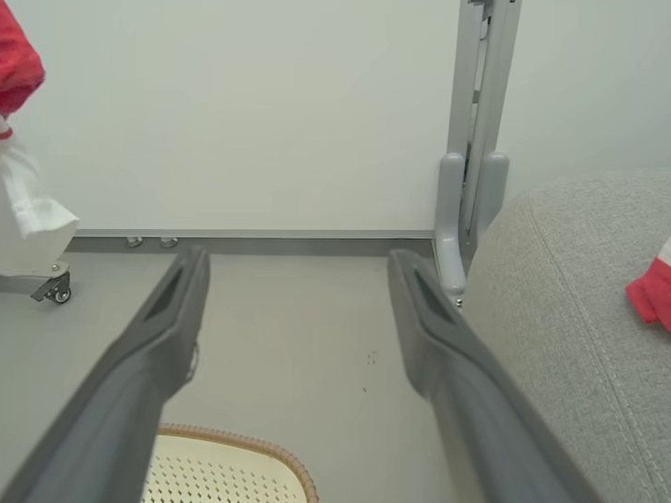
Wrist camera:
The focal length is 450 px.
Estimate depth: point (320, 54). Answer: About 687 millimeters
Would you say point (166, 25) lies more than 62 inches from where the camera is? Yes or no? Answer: No
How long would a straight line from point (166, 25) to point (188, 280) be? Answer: About 719 millimeters
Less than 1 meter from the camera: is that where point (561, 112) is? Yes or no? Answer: Yes
